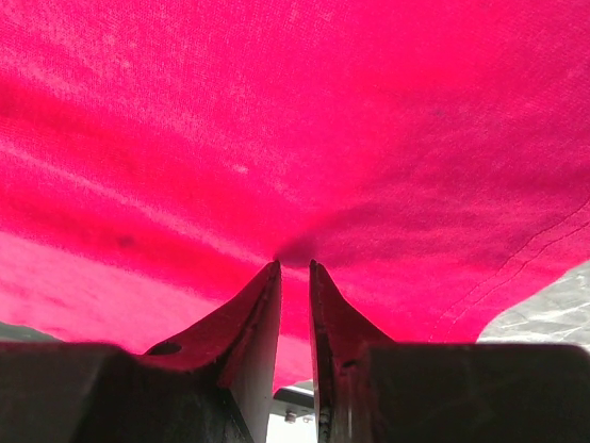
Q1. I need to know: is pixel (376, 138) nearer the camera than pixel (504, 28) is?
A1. No

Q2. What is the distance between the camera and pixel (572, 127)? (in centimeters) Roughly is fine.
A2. About 9 centimetres

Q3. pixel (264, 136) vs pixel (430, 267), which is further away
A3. Pixel (430, 267)

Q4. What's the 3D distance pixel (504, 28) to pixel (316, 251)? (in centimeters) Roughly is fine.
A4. About 10 centimetres

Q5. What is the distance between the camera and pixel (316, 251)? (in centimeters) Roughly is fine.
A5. About 16 centimetres

